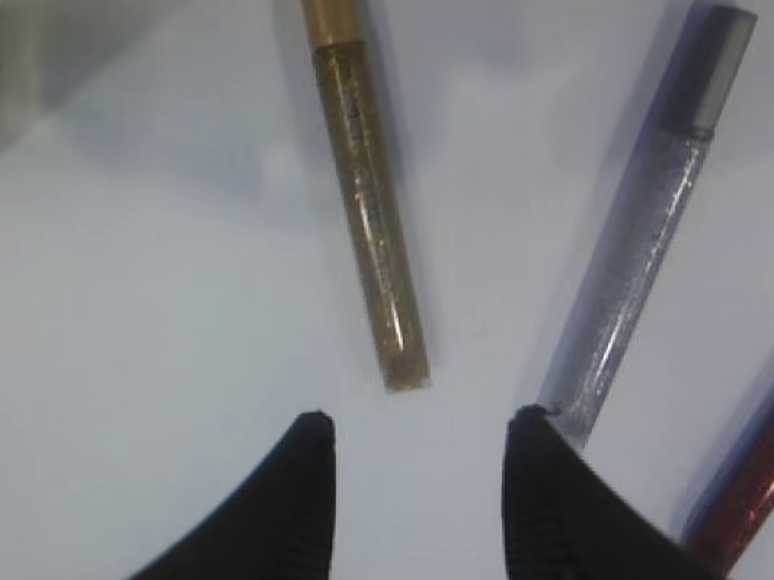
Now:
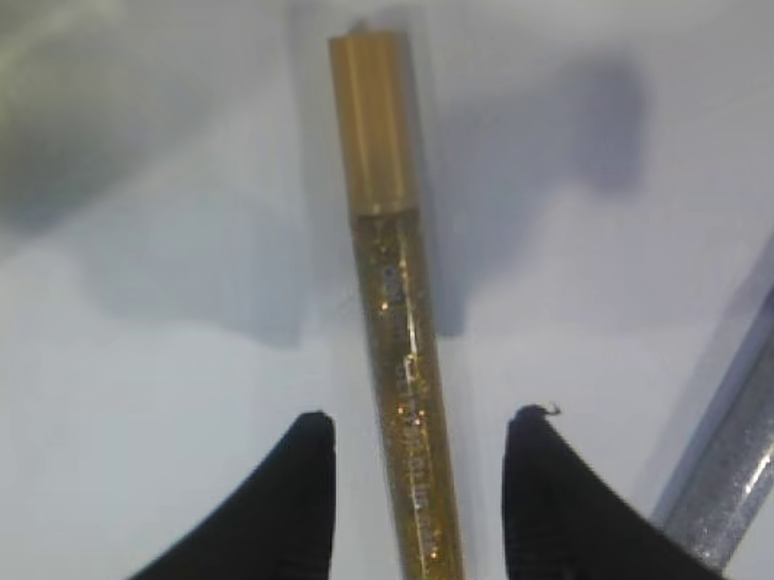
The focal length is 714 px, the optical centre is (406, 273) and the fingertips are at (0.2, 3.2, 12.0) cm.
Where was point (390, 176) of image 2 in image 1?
[339, 9]
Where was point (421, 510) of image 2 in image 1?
[386, 292]
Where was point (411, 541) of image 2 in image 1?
[380, 320]
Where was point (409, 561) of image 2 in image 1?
[380, 339]
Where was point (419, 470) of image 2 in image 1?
[382, 256]
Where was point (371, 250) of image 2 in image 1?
[329, 74]
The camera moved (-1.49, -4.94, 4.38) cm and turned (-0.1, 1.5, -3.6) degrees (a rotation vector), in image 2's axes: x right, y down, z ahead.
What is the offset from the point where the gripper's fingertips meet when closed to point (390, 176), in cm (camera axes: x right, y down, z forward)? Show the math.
Match in image 1: (339, 9)
Lens distortion: small
Corrected for the turn = (339, 9) rotated by (0.1, -1.5, 3.6) degrees = (337, 3)
Parallax in y = 3 - 176 = -173 px
Pixels from centre = 3 - 273 = -270 px
Depth = (focal length * move down - pixels from centre * move ahead) / parallax = (714 * (-4.94) - (-270) * 4.38) / (-173) = (-3527.16 - (-1182.6)) / (-173) = -2344.56 / (-173) = 13.6 cm
Right of the camera = (x - centre x) * depth / focal length = (390 - 406) * 13.6 / 714 = -0.3 cm
Down from the camera = (y - centre y) * depth / focal length = (176 - 273) * 13.6 / 714 = -1.8 cm
Offset = (right, down, depth) - fingertips = (-0.3, -1.8, 13.6) - (0.2, 3.2, 12.0) = (-0.5, -5.0, 1.6) cm
If I closed now, would that point be between the fingertips? no
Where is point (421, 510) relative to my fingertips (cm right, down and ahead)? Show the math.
Match in image 1: (386, 292)
Lens distortion: small
Corrected for the turn = (386, 292) rotated by (0.1, -1.5, 3.6) degrees = (366, 289)
Parallax in y = 289 - 510 = -221 px
Pixels from centre = 289 - 273 = 16 px
Depth = (focal length * move down - pixels from centre * move ahead) / parallax = (714 * (-4.94) - 16 * 4.38) / (-221) = (-3527.16 - 70.08) / (-221) = -3597.24 / (-221) = 16.3 cm
Right of the camera = (x - centre x) * depth / focal length = (421 - 406) * 16.3 / 714 = 0.3 cm
Down from the camera = (y - centre y) * depth / focal length = (510 - 273) * 16.3 / 714 = 5.4 cm
Offset = (right, down, depth) - fingertips = (0.3, 5.4, 16.3) - (0.2, 3.2, 12.0) = (0.1, 2.2, 4.3) cm
If I closed now, would that point be between the fingertips? no
